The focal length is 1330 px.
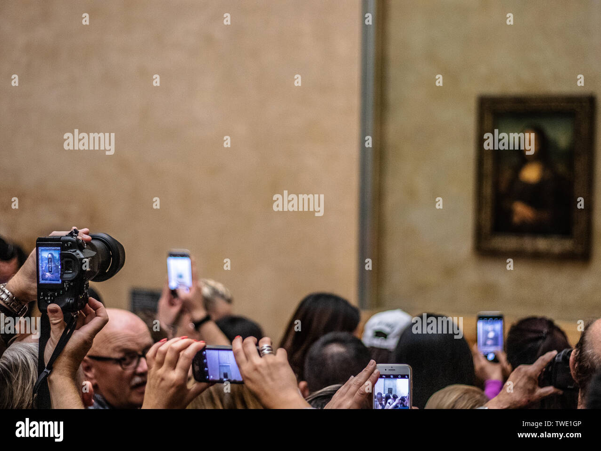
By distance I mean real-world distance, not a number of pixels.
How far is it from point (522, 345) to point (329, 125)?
8.61m

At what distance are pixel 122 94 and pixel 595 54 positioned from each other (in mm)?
5346

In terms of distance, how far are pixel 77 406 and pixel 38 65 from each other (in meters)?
11.9

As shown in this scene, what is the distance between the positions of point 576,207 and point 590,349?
9123mm

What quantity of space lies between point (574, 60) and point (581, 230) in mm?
1700

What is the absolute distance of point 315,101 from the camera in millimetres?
14258

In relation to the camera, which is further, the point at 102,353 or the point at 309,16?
the point at 309,16

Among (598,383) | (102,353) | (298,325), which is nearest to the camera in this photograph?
(598,383)

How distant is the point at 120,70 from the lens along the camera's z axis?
597 inches

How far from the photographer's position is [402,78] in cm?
1418

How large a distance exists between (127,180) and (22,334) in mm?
10753

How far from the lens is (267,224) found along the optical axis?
14648 mm

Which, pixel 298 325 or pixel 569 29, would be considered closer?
pixel 298 325

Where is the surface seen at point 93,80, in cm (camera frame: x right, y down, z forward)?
(-237, -166, 1526)

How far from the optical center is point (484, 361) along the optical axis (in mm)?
6095

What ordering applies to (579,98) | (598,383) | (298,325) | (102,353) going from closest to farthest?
(598,383)
(102,353)
(298,325)
(579,98)

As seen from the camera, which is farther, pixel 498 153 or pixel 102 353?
pixel 498 153

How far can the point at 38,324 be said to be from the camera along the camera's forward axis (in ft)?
14.4

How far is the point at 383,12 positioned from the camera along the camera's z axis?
1417 centimetres

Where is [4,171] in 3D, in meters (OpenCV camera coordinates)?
(-3.44, -0.63, 15.51)

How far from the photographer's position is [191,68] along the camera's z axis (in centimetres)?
1493

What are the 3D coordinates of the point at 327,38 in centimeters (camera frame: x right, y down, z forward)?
(29, -196, 1403)

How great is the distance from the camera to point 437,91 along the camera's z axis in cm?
1403
